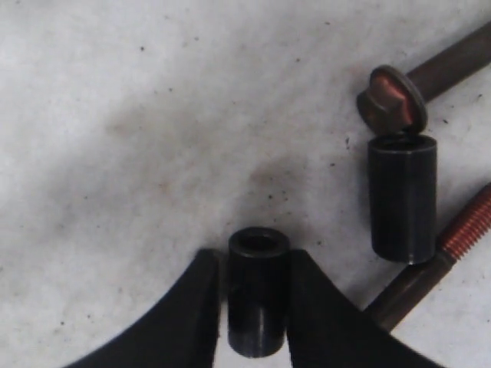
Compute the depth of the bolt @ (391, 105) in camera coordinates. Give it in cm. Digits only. 9.4
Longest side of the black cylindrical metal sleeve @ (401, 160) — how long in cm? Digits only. 3.6
